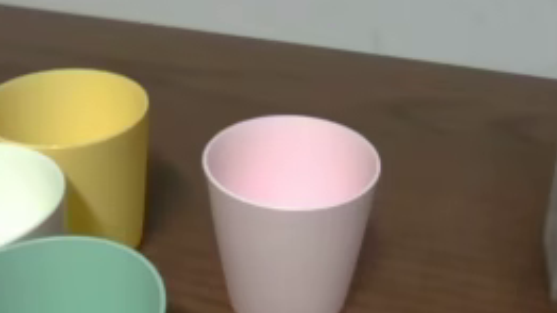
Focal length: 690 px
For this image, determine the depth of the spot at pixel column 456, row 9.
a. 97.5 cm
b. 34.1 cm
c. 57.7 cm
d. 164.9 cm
c. 57.7 cm
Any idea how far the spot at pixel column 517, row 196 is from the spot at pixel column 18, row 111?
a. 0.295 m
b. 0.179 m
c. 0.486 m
a. 0.295 m
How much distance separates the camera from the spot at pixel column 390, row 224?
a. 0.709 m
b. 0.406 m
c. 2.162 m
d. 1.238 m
b. 0.406 m
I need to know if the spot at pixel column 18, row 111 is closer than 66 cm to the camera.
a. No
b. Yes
b. Yes
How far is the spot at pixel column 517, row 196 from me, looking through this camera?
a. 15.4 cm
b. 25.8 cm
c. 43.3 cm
c. 43.3 cm
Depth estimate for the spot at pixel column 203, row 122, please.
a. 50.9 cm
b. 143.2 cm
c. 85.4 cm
a. 50.9 cm
